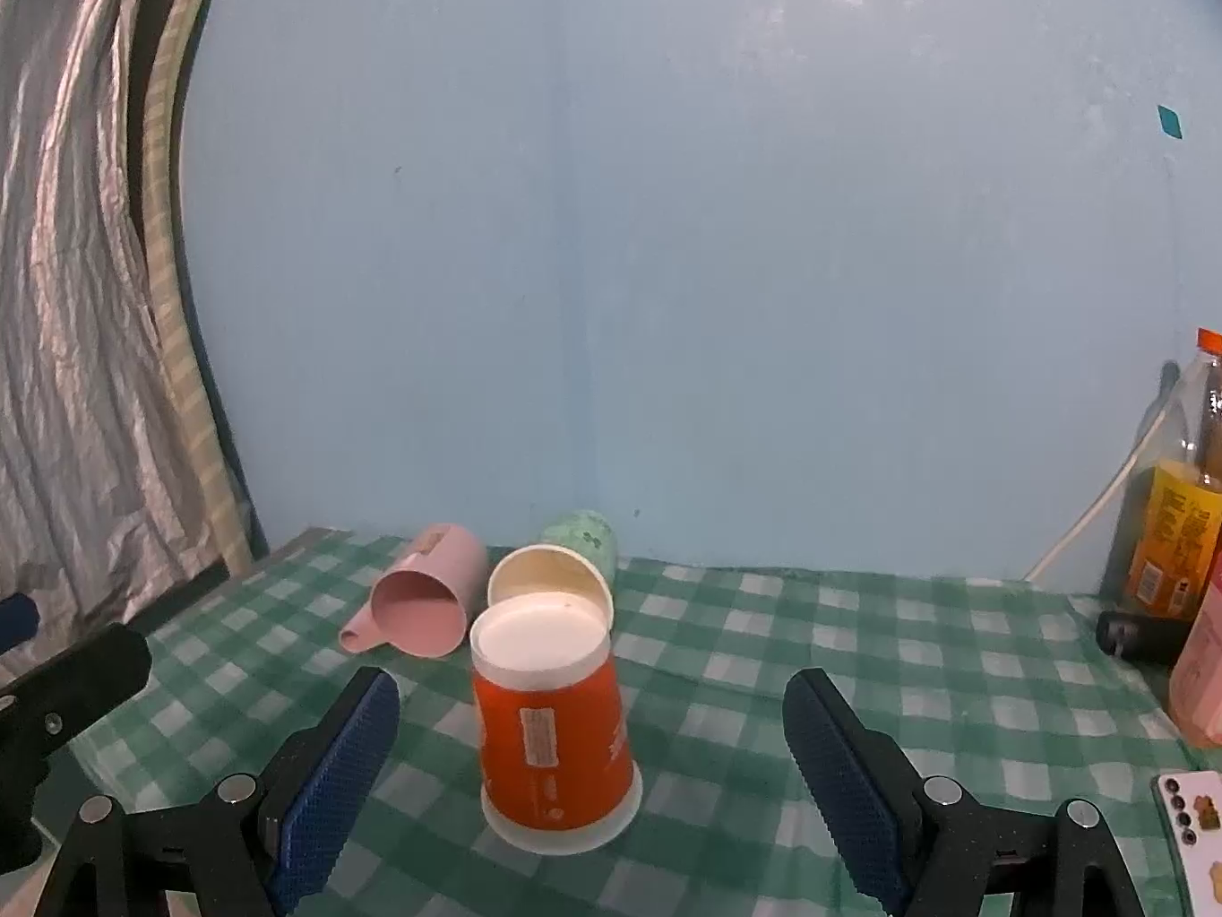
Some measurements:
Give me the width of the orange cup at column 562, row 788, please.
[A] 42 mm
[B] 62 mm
B
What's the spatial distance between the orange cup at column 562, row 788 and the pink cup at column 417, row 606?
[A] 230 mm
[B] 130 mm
A
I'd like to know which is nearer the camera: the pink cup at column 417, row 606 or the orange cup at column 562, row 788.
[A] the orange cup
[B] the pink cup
A
